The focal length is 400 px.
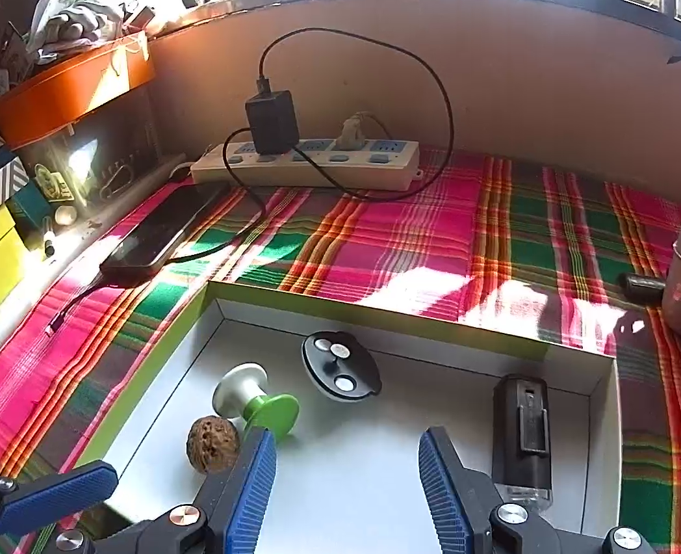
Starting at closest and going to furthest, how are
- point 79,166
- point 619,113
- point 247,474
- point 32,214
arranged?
1. point 247,474
2. point 619,113
3. point 79,166
4. point 32,214

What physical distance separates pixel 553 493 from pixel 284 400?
0.139 metres

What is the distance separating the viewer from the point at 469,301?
0.832 ft

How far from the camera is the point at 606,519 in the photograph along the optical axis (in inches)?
4.47

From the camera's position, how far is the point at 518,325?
0.234 meters

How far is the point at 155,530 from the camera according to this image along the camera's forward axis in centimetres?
6.4

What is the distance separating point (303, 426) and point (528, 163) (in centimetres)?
38.8

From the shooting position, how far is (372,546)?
0.476 ft

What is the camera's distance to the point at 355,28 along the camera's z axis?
1.309ft

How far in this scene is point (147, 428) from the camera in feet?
0.653

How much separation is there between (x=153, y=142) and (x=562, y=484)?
24.70 inches

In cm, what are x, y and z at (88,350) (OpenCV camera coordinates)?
(-19.8, 5.1, 26.4)

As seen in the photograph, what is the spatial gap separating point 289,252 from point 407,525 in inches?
8.67

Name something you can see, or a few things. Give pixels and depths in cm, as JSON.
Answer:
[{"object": "dark phone", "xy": [162, 233], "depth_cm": 35.3}, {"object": "walnut", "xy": [212, 445], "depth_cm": 16.8}, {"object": "power strip", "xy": [349, 160], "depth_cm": 38.9}, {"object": "orange tray", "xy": [67, 90], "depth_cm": 34.9}]

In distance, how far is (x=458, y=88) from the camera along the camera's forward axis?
0.404 metres

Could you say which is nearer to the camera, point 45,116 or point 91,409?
point 91,409

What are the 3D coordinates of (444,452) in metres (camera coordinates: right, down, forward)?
(0.028, 0.046, 0.096)

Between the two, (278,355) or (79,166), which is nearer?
(278,355)
